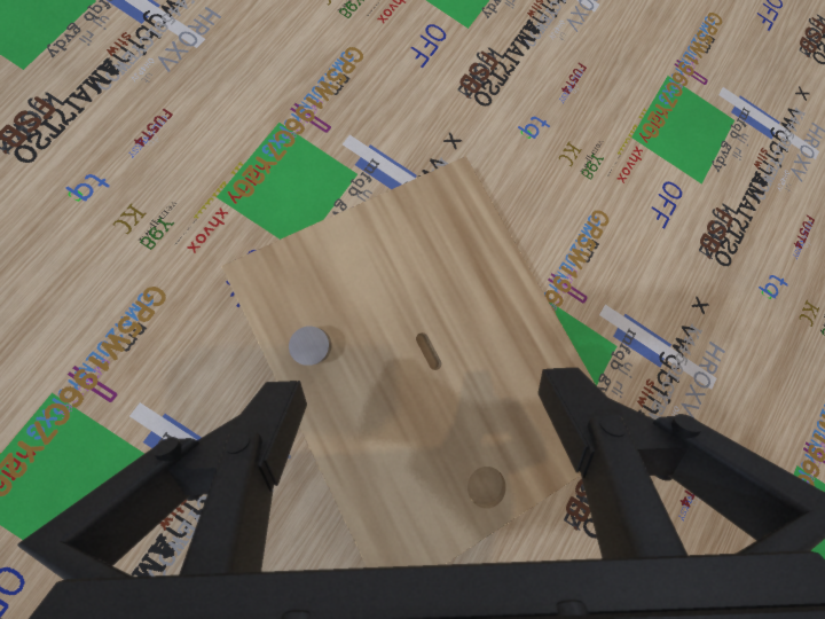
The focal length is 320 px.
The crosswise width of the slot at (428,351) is 0.5 cm.
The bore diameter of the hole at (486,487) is 1.6 cm.
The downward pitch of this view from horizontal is 81 degrees.
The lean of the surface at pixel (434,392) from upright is 90 degrees.
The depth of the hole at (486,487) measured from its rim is 0.4 cm.
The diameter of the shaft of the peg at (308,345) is 1.5 cm.
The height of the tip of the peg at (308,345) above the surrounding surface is 0.8 cm.
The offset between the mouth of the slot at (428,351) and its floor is 0.7 cm.
